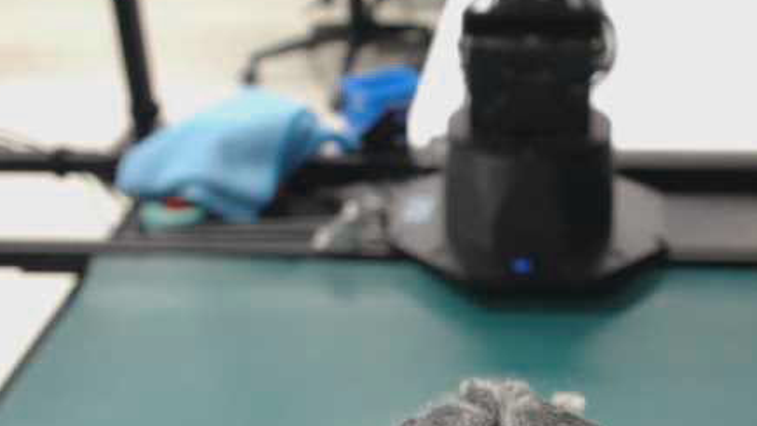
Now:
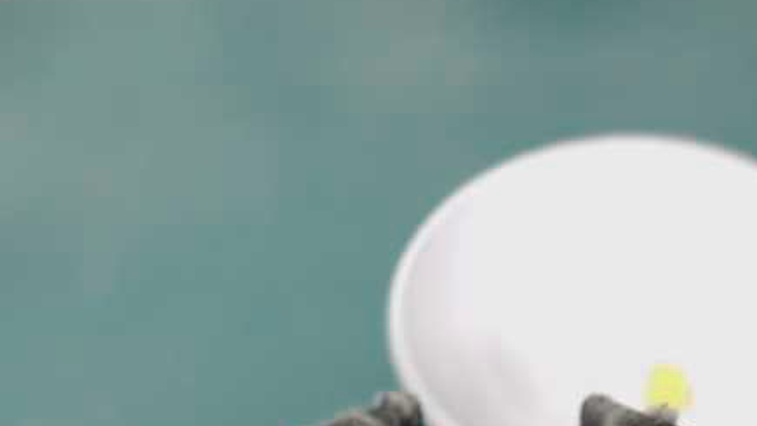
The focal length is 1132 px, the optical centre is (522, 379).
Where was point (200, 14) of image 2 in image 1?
[214, 396]
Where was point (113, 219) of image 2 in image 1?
out of view
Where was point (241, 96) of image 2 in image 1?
out of view
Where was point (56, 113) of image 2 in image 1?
out of view
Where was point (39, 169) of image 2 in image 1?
out of view
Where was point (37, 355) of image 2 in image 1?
out of view
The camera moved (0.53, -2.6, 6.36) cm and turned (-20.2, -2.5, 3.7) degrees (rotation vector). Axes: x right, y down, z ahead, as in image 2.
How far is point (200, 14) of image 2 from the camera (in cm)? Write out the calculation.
In image 1: (214, 396)
Lens distortion: small
Without the rotation = (214, 396) rotated by (20.2, 2.5, -3.7) degrees = (240, 4)
Parallax in x = 240 - 200 = 40 px
Pixels from centre = 240 - 522 = -282 px
Depth = (focal length × move right - pixels from centre × move ahead) / parallax = (1132 × 0.53 - (-282) × 6.36) / 40 = (599.96 - (-1793.52)) / 40 = 2393.48 / 40 = 59.8 cm
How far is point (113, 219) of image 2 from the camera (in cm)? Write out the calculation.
In image 1: out of view, so can't triangulate
Estimated depth ≈ 49.8 cm
